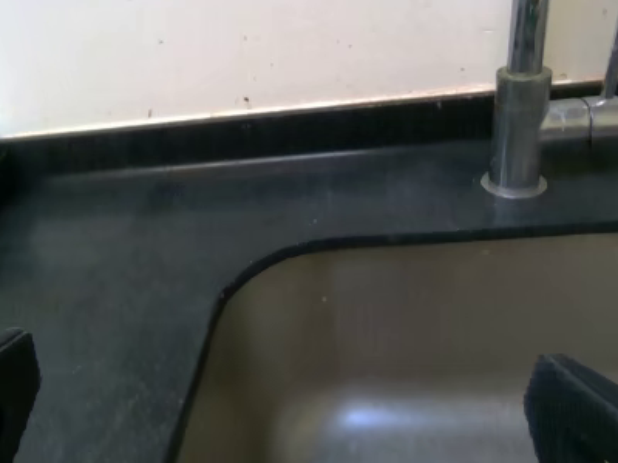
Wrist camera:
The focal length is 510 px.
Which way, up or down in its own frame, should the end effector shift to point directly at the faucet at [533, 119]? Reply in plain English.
Go down.
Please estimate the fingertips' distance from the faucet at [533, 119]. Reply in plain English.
Around 34.6 cm, I'd say.
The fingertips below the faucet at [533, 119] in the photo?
Yes.
